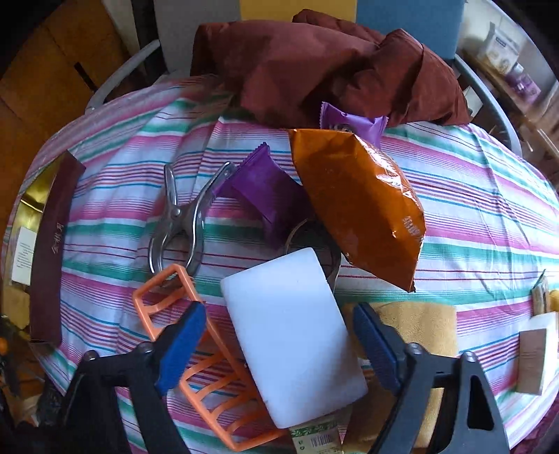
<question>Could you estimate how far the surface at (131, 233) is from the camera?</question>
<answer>7.2 in.</answer>
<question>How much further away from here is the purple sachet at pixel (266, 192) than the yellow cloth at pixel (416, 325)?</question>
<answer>2.0 in.</answer>
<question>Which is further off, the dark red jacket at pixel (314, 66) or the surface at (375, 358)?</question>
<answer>The dark red jacket at pixel (314, 66).</answer>
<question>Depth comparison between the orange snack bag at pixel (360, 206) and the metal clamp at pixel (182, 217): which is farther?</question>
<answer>The metal clamp.</answer>
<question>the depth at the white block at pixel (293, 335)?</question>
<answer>4.1 in.</answer>
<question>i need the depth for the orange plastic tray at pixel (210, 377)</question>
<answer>5.3 in.</answer>
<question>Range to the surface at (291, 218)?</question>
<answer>5.9 in.</answer>
